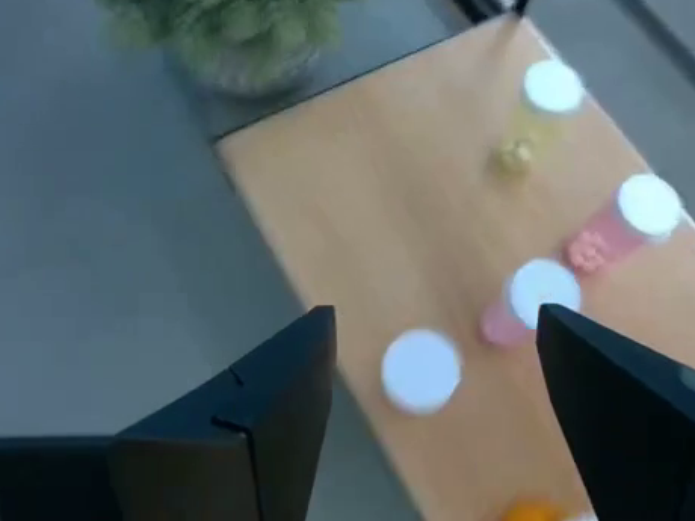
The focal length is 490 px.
Q1. If you read the image row by row starting at the top edge, which of the pink bottle at (x=638, y=219) or the white cap at (x=420, y=363) comes up first?
A1. The pink bottle

Q2. Which way would a fan aimed from the pink bottle at (x=638, y=219) at the white cap at (x=420, y=363) push the air, left or right as seen by the camera?
A2. Left

